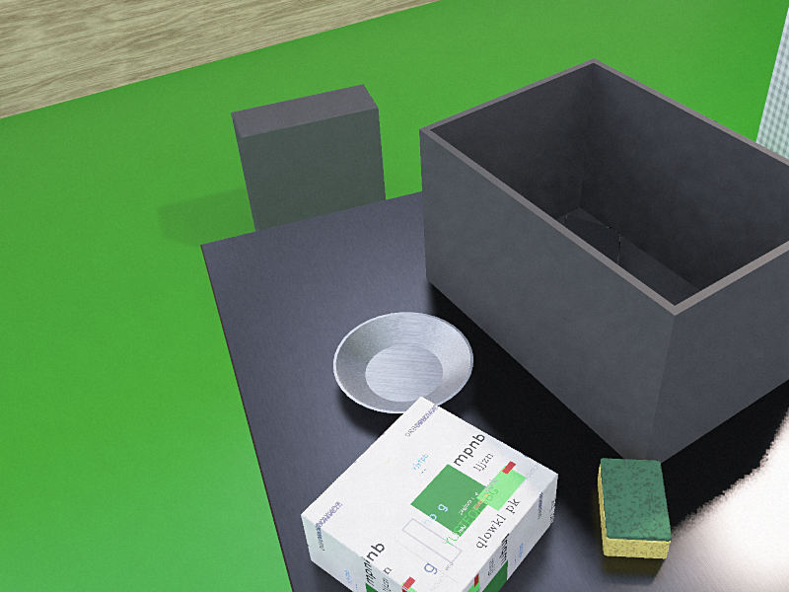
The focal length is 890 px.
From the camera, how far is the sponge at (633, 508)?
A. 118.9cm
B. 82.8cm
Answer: B
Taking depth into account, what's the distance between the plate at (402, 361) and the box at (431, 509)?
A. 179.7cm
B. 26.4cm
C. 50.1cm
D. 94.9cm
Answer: B
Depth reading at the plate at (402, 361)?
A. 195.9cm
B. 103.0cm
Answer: B
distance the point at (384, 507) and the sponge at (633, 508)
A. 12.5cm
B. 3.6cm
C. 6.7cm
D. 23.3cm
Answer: D
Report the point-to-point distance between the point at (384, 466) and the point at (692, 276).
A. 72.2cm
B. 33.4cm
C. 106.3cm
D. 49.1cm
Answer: D
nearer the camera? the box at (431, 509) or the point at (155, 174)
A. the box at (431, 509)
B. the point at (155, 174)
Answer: A
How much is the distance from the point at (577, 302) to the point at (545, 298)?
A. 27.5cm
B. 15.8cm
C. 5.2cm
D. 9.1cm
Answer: C
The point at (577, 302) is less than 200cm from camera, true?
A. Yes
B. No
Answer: A
